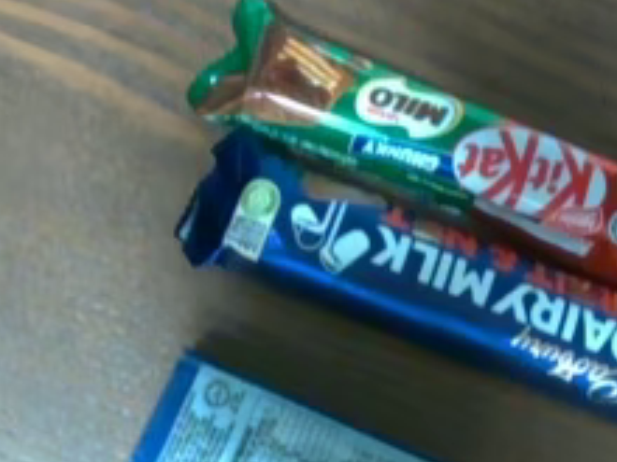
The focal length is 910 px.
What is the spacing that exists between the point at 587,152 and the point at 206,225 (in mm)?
100

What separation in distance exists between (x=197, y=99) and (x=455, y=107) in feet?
0.218

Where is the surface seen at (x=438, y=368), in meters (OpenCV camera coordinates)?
(0.034, 0.035, 0.238)

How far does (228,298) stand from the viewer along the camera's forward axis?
0.777 feet

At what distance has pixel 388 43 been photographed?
257 mm

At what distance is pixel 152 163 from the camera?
24.2 centimetres

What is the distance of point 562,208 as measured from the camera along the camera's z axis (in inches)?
9.04

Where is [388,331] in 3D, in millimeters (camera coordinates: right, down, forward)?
(21, 26, 236)

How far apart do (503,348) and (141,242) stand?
95 millimetres

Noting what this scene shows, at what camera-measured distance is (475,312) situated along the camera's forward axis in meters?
0.225

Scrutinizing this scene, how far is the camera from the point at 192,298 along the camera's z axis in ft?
0.774

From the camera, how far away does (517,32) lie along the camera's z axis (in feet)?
0.857

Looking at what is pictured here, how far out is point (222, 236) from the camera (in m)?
0.226

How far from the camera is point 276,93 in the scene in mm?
231

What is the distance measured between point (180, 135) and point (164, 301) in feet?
0.146

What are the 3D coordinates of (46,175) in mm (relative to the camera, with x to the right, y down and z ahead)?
(-68, -15, 239)
